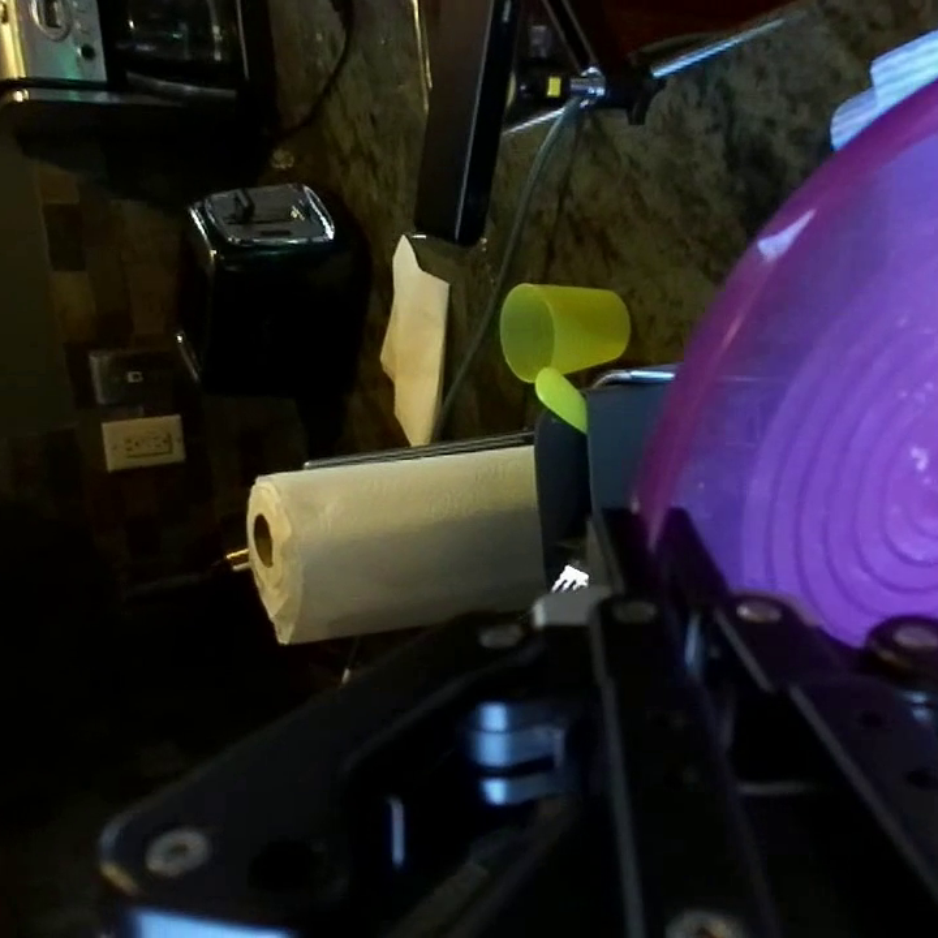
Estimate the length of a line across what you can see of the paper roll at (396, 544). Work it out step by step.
Actual size ≈ 13.2 cm
Edges: (387, 462), (405, 626)
Size in pixels = √((405 − 387)² + (626 − 462)²) = 165 px
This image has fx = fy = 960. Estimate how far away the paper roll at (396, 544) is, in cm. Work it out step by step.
Distance from the camera = focal length × actual size / size in pixels = 960 × 13.2 / 165 = 76.8 cm
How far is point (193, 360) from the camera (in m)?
1.235
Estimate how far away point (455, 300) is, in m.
0.982
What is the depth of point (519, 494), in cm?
79.1
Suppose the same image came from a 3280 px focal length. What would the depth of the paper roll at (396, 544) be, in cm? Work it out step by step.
Distance from the camera = focal length × actual size / size in pixels = 3280 × 13.2 / 165 = 262.4 cm
